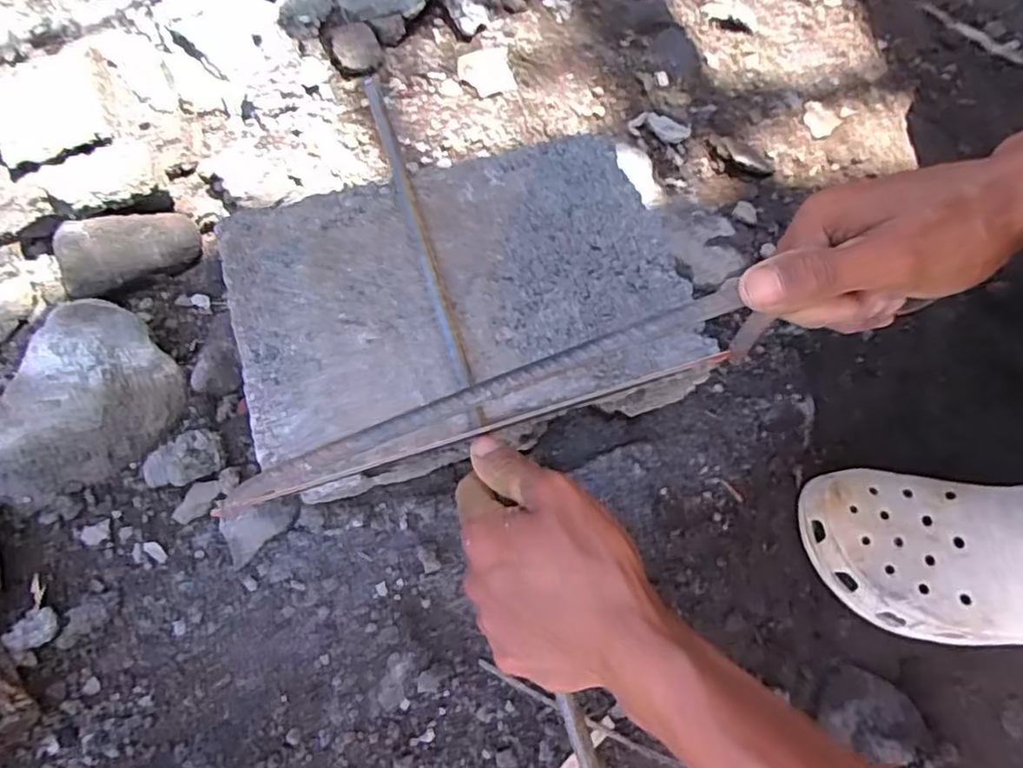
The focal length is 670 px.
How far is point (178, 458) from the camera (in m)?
0.47
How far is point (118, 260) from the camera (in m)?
0.52
